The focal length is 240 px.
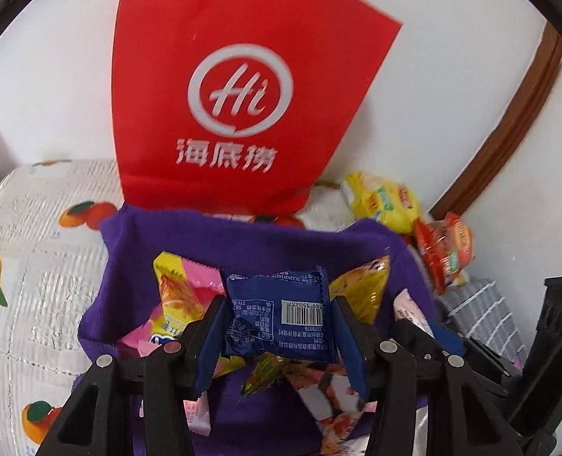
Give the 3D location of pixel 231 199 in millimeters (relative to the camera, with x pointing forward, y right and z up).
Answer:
(261, -55, 32)

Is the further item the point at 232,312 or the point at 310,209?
the point at 310,209

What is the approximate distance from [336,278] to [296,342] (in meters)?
0.18

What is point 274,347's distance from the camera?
99 mm

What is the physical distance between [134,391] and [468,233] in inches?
20.81

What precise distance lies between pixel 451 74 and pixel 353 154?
0.25 metres

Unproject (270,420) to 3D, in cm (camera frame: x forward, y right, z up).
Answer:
(14.4, -0.8, -15.0)

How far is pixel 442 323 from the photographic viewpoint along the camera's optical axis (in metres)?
0.26

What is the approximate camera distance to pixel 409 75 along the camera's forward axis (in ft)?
0.91

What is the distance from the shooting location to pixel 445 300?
0.894 feet

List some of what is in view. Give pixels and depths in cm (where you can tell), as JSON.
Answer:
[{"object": "blue snack packet", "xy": [280, 315], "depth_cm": 10.5}, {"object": "purple cloth", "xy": [222, 238], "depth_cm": 22.9}, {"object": "fruit-print cover", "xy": [22, 265]}, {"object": "red paper bag", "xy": [237, 86], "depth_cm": 16.3}]

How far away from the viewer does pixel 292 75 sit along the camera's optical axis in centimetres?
16.4

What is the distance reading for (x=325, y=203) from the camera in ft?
1.23

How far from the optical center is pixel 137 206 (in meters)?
0.24

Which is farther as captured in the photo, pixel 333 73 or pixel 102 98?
pixel 102 98

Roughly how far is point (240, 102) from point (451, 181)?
57.3 cm

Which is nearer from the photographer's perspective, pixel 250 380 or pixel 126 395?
pixel 126 395

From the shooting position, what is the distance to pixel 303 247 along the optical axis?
0.26 metres
